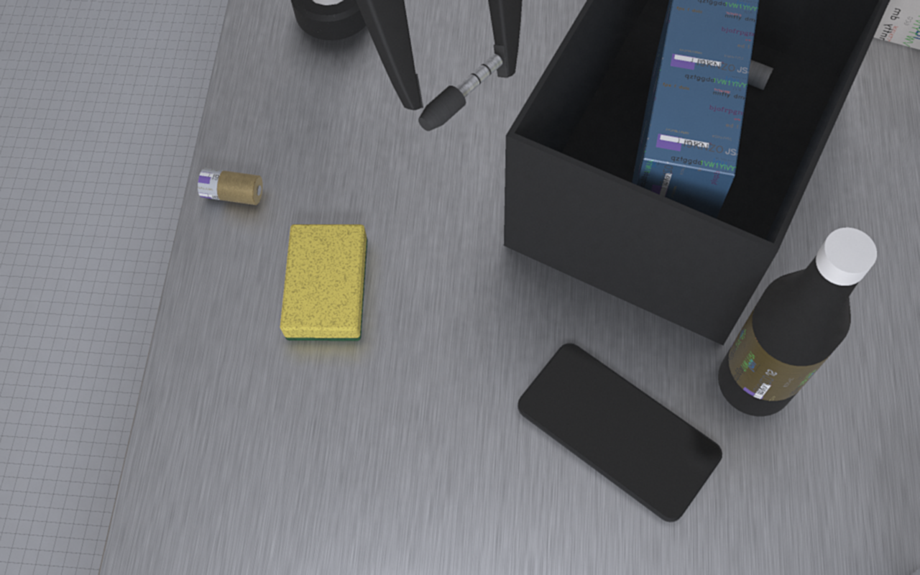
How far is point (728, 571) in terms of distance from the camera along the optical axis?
28.70 inches

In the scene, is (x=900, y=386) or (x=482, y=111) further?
(x=482, y=111)

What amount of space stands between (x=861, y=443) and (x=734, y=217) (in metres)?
0.213

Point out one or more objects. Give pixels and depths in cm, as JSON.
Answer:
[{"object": "battery", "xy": [230, 186], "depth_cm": 85.2}, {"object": "bottle", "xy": [796, 326], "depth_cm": 63.9}]

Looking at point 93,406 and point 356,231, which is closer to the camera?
point 356,231

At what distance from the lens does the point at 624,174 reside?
869 mm

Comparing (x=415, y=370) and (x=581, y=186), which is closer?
(x=581, y=186)

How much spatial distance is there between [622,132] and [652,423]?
27.2cm

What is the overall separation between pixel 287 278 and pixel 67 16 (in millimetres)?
1428

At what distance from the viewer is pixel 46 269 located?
1.735m

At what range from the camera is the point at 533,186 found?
2.409 ft

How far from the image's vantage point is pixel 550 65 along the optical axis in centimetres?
71.6

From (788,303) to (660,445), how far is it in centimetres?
17.6

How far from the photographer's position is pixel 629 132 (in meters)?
0.887

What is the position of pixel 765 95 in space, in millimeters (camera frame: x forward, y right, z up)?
(899, 278, 175)

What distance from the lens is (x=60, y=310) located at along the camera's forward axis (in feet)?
5.582

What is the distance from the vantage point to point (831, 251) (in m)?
0.580

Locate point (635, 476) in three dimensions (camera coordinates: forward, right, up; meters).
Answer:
(0.752, 0.134, -0.144)
